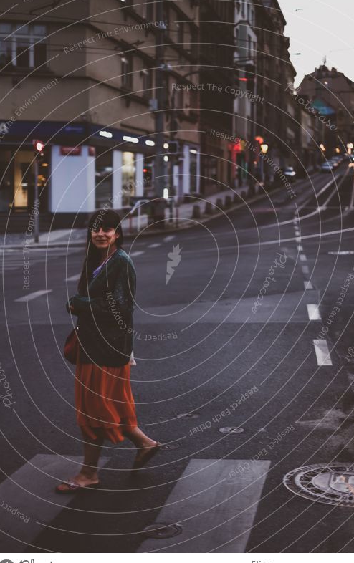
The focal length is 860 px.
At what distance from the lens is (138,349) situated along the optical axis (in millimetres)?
11198

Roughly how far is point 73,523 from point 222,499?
1028mm

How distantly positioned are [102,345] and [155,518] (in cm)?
123

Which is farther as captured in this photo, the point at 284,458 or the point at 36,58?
the point at 36,58

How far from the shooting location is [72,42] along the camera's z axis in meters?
35.2

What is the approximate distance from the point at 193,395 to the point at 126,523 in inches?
134

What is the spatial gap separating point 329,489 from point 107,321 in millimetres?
1903

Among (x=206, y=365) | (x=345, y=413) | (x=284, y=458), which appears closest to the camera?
(x=284, y=458)

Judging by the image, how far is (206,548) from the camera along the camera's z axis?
193 inches

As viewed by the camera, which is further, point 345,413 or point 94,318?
point 345,413

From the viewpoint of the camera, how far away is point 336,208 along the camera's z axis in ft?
163

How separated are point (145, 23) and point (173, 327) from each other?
105ft

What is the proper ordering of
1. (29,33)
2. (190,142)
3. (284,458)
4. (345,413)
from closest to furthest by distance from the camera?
(284,458) → (345,413) → (29,33) → (190,142)

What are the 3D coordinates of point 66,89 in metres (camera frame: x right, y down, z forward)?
(-4.56, -7.90, 35.60)

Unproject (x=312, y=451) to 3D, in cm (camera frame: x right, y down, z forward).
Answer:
(107, 134, 681)

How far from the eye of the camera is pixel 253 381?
9.16 m

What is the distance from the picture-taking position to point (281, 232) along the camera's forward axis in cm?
3230

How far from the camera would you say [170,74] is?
46.6 m

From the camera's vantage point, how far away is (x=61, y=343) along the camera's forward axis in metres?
11.5

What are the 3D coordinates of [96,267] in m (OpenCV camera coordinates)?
(-0.57, -0.10, 6.10)

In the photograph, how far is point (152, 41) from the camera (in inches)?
1746

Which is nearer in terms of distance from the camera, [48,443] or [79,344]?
[79,344]

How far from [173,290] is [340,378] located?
7.47 meters
